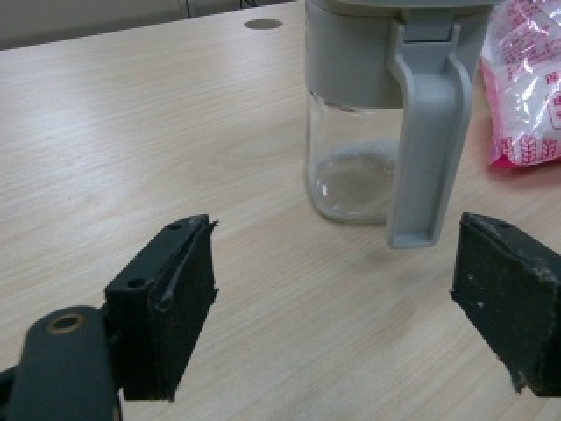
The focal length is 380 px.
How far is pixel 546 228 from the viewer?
0.189m

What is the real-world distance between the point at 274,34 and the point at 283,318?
1.464 feet

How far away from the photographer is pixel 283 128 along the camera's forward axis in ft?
0.962

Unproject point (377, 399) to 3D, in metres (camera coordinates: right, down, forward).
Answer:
(0.034, 0.066, 0.130)

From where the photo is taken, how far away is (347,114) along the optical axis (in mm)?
169

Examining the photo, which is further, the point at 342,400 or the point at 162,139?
the point at 162,139

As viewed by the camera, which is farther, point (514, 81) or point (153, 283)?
point (514, 81)

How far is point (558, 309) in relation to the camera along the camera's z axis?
0.203 feet

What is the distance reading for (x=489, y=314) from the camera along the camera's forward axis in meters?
0.081

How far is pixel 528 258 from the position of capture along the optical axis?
0.070 metres

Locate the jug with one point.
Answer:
(372, 113)

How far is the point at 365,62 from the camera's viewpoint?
13.9 centimetres

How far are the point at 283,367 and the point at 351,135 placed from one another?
0.105 metres

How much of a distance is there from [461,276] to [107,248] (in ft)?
0.564

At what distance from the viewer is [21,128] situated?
0.320 meters

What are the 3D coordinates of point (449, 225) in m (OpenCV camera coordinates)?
(0.090, 0.008, 0.196)

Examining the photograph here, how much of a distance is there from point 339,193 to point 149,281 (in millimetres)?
137
